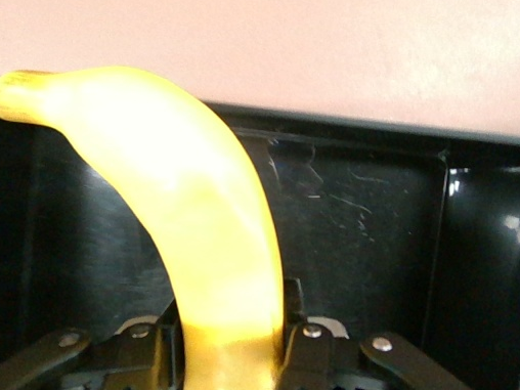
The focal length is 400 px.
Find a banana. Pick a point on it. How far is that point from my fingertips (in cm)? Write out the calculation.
Where the fingertips would meet: pixel (240, 315), depth ≈ 16.4 cm
Banana: pixel (191, 191), depth ≈ 10.4 cm
Ahead = object depth - fingertip depth = 10.4 - 16.4 = -6.0 cm
Right of the fingertips ≈ -0.9 cm
Down from the fingertips ≈ -5.5 cm
Distance = √(ahead² + right² + down²) = √((-6.0)² + (-0.9)² + (-5.5)²) = 8.2 cm
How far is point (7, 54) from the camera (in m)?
0.292
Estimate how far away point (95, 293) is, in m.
0.296
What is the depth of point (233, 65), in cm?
28.4
